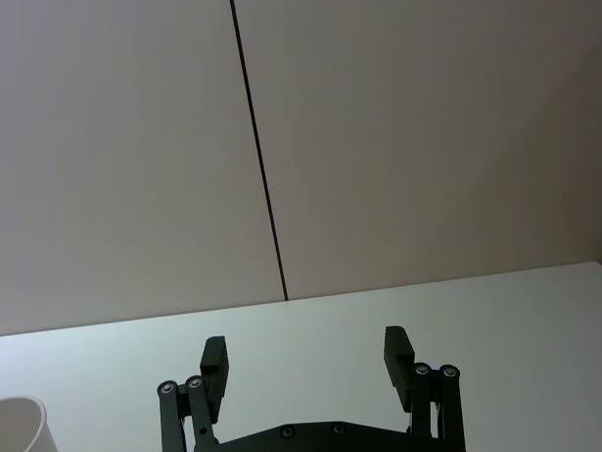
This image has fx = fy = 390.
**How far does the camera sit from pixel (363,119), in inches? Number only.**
17.4

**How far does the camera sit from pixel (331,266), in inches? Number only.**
20.7

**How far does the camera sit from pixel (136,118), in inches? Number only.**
17.4

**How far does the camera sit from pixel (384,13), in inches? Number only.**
15.6

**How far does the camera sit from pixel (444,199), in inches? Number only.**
19.0

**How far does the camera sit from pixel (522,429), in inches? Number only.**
13.1

